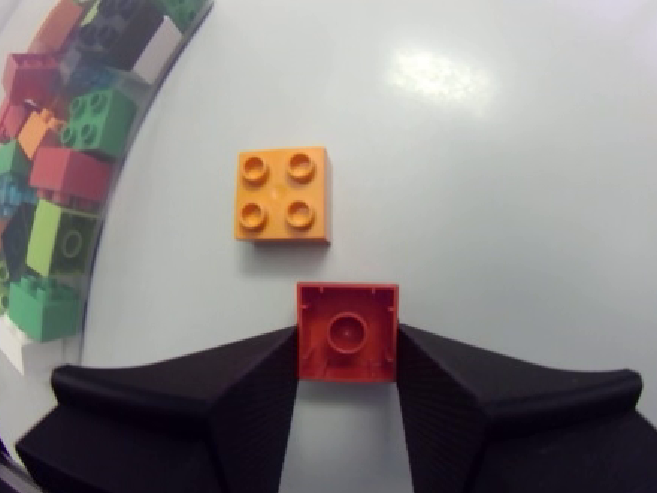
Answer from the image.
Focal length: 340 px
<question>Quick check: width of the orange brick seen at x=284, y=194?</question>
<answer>3.2 centimeters</answer>
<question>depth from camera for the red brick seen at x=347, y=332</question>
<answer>10.6 centimeters</answer>
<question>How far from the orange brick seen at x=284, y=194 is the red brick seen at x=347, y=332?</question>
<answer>5.0 centimeters</answer>
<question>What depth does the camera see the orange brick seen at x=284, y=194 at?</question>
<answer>11.1 centimeters</answer>
